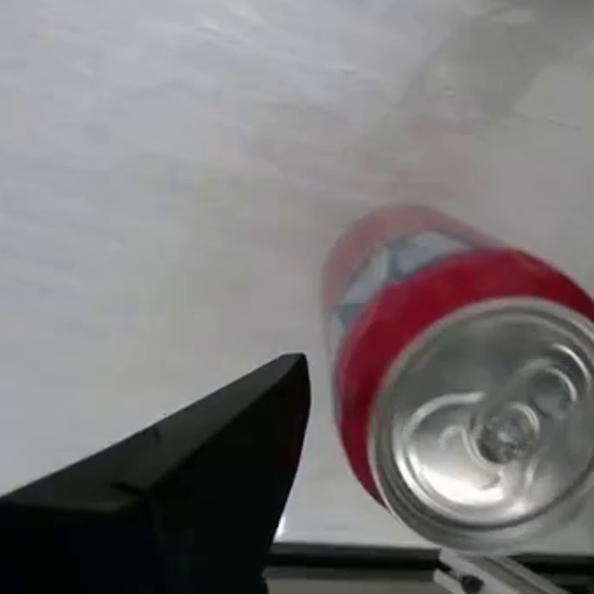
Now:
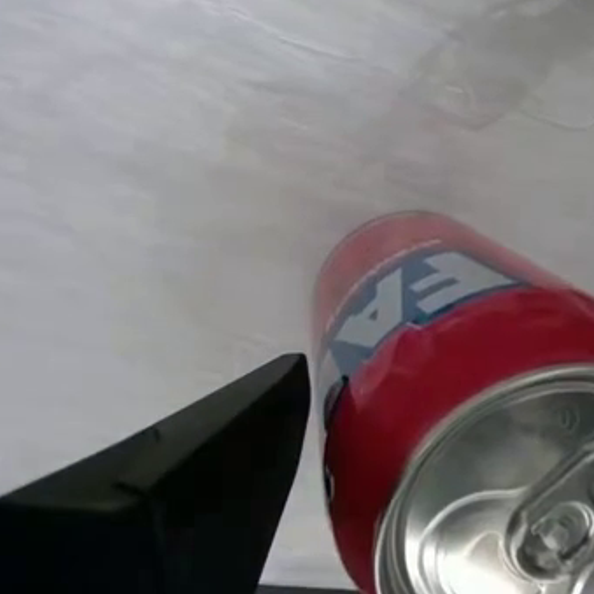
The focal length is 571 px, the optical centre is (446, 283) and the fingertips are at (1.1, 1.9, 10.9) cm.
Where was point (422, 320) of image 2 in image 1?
[401, 276]
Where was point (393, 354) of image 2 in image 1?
[379, 302]
